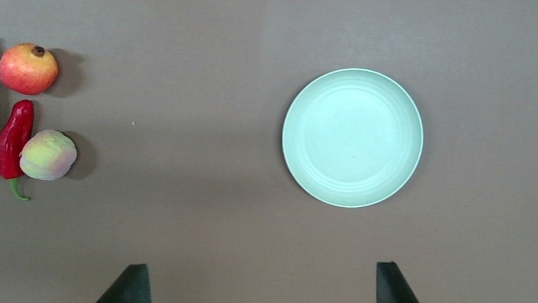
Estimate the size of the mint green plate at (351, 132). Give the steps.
Real span ≈ 22.5 cm
Edge pixels: (282, 138), (422, 138)
Span in pixels = 422 - 282 = 140 px
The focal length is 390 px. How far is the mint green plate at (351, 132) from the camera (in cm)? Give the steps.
Depth = focal length × real span / span in pixels = 390 × 22.5 / 140 = 62.7 cm
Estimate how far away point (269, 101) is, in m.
0.640
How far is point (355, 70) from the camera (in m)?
0.615
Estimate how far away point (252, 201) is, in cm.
66.3
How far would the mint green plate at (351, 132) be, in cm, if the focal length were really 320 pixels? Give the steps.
Depth = focal length × real span / span in pixels = 320 × 22.5 / 140 = 51.4 cm
